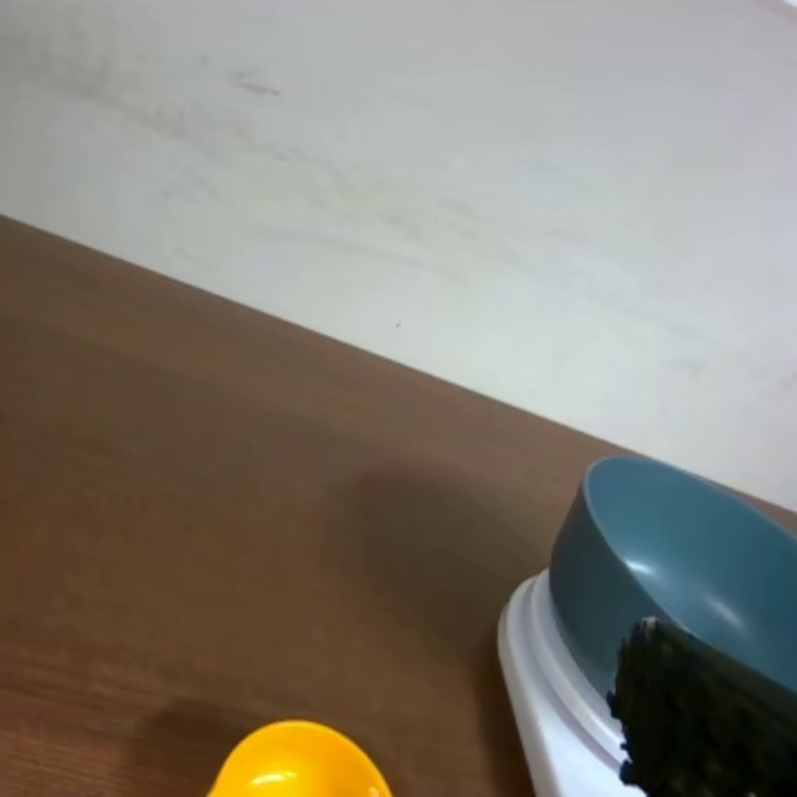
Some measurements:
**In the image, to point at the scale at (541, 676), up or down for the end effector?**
The gripper should go down.

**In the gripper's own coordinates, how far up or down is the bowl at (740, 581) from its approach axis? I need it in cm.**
Go 19.0 cm down.

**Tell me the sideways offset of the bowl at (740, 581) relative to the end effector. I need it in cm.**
Roughly 24.4 cm to the right.

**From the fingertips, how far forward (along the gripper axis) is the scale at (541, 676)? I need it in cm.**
Estimated 17.0 cm.

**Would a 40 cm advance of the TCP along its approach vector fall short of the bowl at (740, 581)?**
nope

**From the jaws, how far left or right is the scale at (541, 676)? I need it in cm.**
Something like 11.3 cm to the right.

